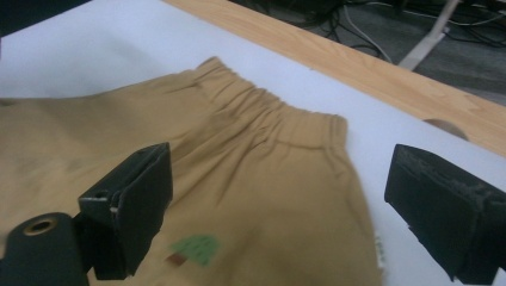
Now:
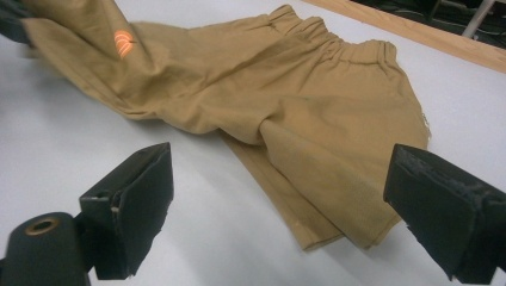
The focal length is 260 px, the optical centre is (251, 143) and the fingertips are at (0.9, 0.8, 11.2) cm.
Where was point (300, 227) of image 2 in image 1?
out of view
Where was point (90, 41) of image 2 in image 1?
out of view
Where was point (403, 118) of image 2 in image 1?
[354, 246]
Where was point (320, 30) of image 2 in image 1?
[251, 100]
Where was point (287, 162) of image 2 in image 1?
out of view
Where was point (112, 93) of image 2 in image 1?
out of view
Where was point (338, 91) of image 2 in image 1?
[272, 193]
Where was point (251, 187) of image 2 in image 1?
out of view
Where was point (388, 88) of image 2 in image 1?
[335, 192]
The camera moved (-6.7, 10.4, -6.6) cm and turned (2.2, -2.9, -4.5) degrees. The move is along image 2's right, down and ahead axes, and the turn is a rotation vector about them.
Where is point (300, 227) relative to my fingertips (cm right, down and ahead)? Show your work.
Same point in image 1: out of view, so can't triangulate
Depth by eye ~ 18.2 cm
Right of the camera = (x - centre x) * depth / focal length = (300 - 251) * 18.2 / 260 = 3.4 cm
Down from the camera = (y - centre y) * depth / focal length = (227 - 143) * 18.2 / 260 = 5.9 cm
Offset = (right, down, depth) - fingertips = (3.4, 5.9, 18.2) - (0.9, 0.8, 11.2) = (2.5, 5.1, 7.0) cm
Between the fingers? no
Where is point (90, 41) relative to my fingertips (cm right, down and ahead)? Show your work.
Same point in image 1: out of view, so can't triangulate
Depth by eye ~ 23.9 cm
Right of the camera ~ -15.1 cm
Down from the camera ~ -9.5 cm
Offset = (right, down, depth) - fingertips = (-15.1, -9.5, 23.9) - (0.9, 0.8, 11.2) = (-16.0, -10.3, 12.7) cm
Between the fingers? no
